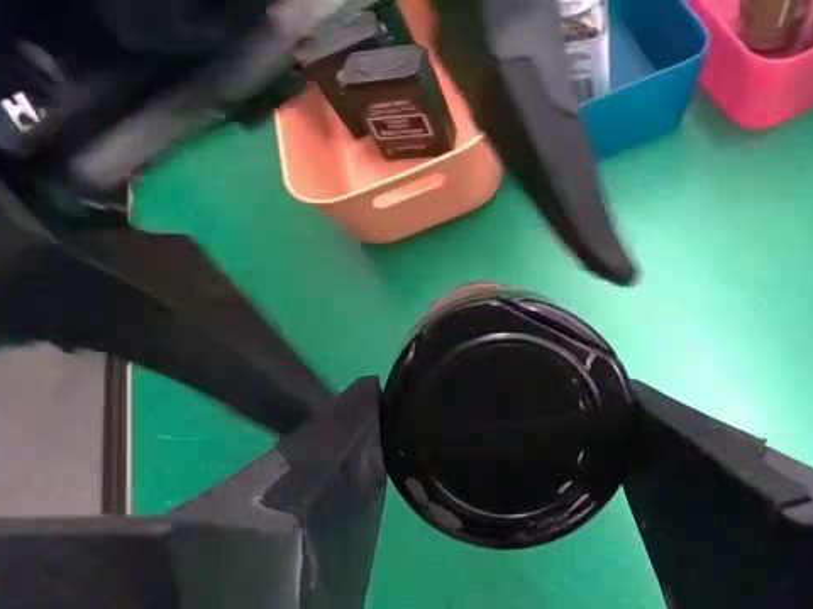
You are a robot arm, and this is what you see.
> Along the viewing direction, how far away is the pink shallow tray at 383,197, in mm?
344 millimetres.
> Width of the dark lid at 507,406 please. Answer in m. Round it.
0.04 metres.
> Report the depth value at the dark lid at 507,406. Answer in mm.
95 millimetres.
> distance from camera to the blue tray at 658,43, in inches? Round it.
15 inches.
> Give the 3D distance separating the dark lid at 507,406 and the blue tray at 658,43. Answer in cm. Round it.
38 centimetres.
